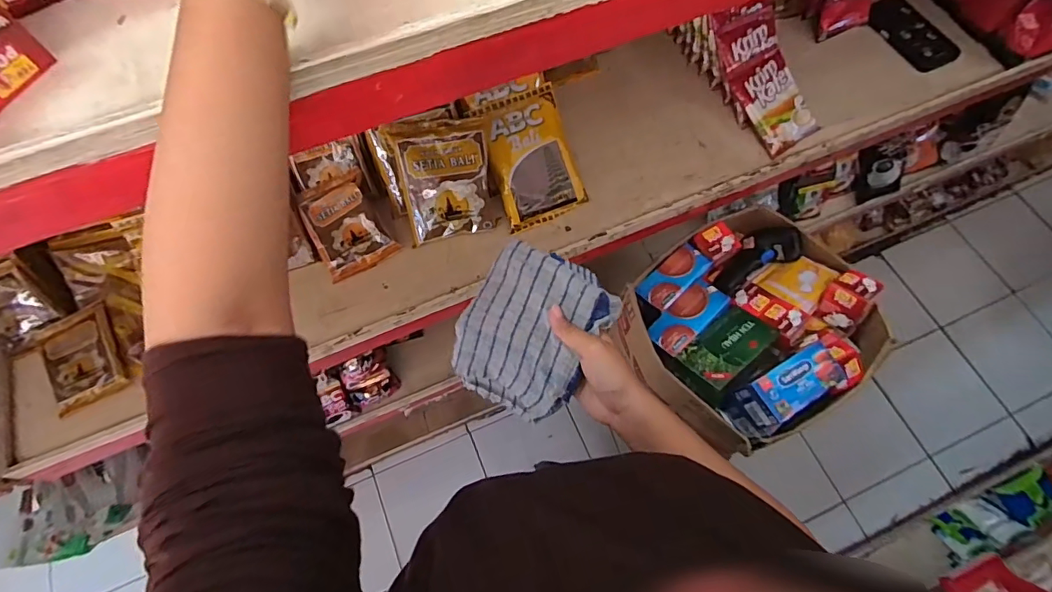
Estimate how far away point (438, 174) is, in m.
0.662
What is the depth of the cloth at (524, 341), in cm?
48.7
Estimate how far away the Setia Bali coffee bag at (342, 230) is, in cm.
70.4
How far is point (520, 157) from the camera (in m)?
0.690
